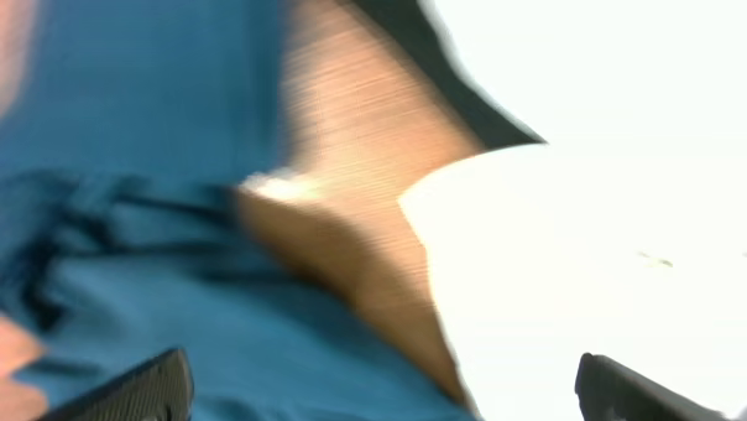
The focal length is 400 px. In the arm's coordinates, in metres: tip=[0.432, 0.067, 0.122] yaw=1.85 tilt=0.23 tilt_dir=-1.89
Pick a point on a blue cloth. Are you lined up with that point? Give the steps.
Blue cloth: at (139, 128)
Where the gripper would land: (440, 216)
Offset right in the picture ~ -0.184 m
Offset up in the picture ~ 0.044 m
Picture right, in the arm's axes = (cos(yaw), sin(yaw)) = (cos(1.85), sin(1.85)) = (-0.276, 0.961)
Picture up, in the arm's axes = (-sin(yaw), cos(yaw)) = (-0.961, -0.276)
Move = offset right * picture right + offset up * picture up = -0.184 * (-0.276, 0.961) + 0.044 * (-0.961, -0.276) = (0.009, -0.189) m
Target = tip + move = (0.432, 0.067) + (0.009, -0.189) = (0.441, -0.122) m
Length of the move = sqrt(0.009**2 + (-0.189)**2) = 0.189 m
Lined up (within 0.02 m)? 0.189 >= 0.02, so no
